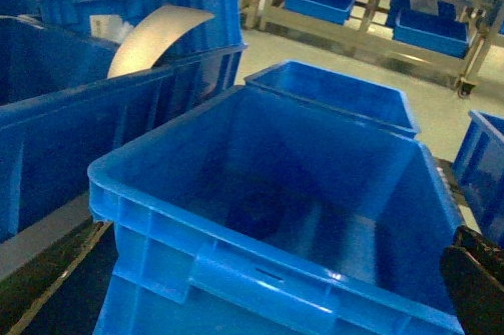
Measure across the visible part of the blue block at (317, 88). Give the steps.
Actual size: about 32.0 cm
Edge pixels: (258, 72), (413, 116)
Apparent size = sqrt((413 - 258)^2 + (116 - 72)^2) = 161 px
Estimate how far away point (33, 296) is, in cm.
7.0
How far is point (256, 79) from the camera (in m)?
0.789
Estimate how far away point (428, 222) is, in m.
0.448
